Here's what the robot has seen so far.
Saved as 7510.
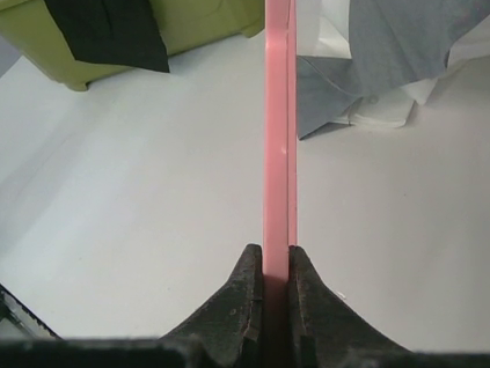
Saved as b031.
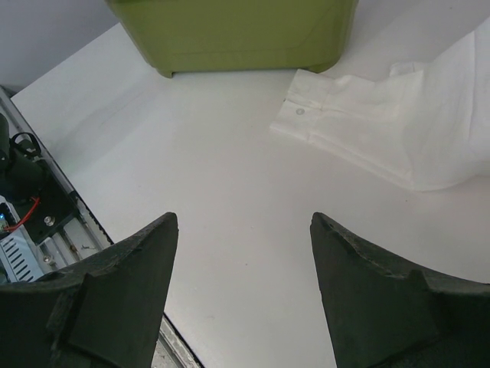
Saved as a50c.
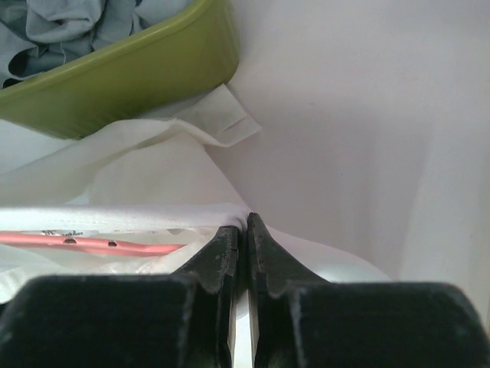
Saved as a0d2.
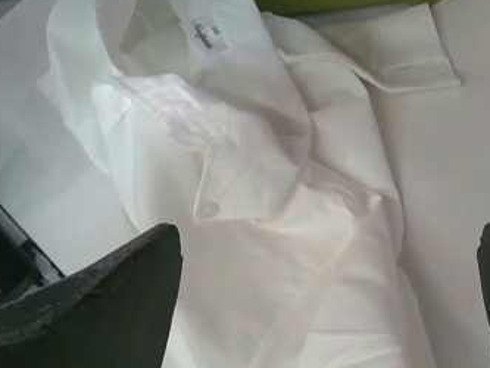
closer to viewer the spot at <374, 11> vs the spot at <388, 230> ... the spot at <388, 230>
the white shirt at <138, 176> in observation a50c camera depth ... 0.404m
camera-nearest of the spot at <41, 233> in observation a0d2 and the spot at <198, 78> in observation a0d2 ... the spot at <198, 78> in observation a0d2
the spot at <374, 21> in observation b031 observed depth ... 0.506m
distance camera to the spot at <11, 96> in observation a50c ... 0.323m
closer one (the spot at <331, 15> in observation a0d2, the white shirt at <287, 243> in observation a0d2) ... the white shirt at <287, 243> in observation a0d2
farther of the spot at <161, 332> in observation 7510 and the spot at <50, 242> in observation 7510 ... the spot at <50, 242> in observation 7510
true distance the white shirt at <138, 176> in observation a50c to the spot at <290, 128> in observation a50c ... 0.220m
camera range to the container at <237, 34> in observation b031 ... 0.386m
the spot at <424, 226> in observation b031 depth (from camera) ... 0.338m
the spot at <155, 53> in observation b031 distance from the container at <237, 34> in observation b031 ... 0.142m
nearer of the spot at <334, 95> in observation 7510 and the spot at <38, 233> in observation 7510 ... the spot at <334, 95> in observation 7510
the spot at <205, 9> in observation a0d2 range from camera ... 0.435m
